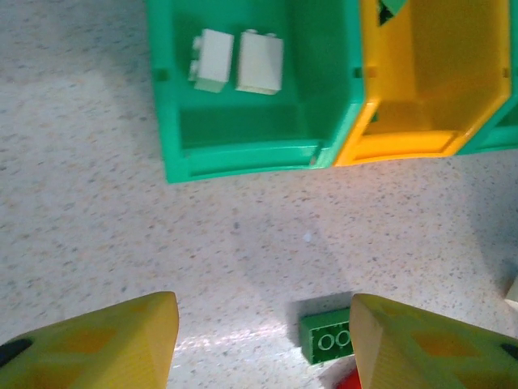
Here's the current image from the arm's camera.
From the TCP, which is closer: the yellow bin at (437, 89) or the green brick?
the green brick
